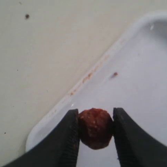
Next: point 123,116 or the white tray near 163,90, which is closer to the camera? Point 123,116.
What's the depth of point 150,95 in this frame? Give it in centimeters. Approx. 15.7cm.
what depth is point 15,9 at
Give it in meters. Approx. 0.201m.
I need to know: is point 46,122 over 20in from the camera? No.
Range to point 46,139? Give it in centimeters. Approx. 8.4cm.
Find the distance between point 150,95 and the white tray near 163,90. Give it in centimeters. Approx. 1.2cm.
